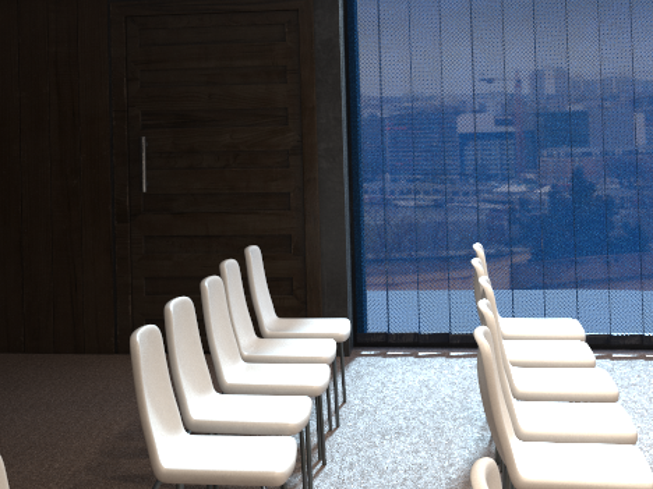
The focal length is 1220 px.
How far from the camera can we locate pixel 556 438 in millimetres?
4656

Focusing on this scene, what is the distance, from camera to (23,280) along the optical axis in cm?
845

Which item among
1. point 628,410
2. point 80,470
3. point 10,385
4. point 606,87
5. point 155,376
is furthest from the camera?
point 606,87

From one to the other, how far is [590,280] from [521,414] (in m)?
3.48

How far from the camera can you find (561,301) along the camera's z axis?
8.31 m

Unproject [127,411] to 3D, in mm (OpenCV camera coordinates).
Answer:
(-1101, 912, 6909)

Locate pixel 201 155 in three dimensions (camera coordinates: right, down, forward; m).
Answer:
(-0.84, -0.60, 8.26)

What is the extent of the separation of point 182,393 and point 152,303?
3.61 meters

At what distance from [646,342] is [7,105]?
453 centimetres

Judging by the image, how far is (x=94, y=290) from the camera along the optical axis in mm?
8385

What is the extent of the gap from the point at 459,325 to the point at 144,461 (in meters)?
3.02

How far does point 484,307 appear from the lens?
476 cm

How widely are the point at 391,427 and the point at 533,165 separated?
2.45 metres

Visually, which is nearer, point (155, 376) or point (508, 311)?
point (155, 376)

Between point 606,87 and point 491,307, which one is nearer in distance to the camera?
point 491,307

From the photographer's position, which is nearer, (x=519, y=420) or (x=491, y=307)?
(x=519, y=420)

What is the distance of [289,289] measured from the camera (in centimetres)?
830

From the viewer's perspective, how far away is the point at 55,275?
8403mm

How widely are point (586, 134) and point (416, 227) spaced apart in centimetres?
127

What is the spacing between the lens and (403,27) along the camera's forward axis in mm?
8206

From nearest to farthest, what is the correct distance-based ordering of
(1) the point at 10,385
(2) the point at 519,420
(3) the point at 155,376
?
(3) the point at 155,376 → (2) the point at 519,420 → (1) the point at 10,385

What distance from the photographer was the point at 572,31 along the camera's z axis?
26.5 feet

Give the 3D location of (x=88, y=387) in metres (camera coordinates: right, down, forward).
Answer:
(-1.43, 0.85, 7.47)
